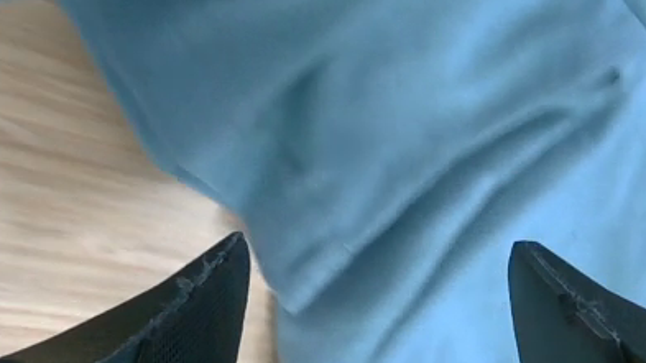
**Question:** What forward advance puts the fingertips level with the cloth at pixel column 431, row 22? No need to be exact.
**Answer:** around 0.05 m

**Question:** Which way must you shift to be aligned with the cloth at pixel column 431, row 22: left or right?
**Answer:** right

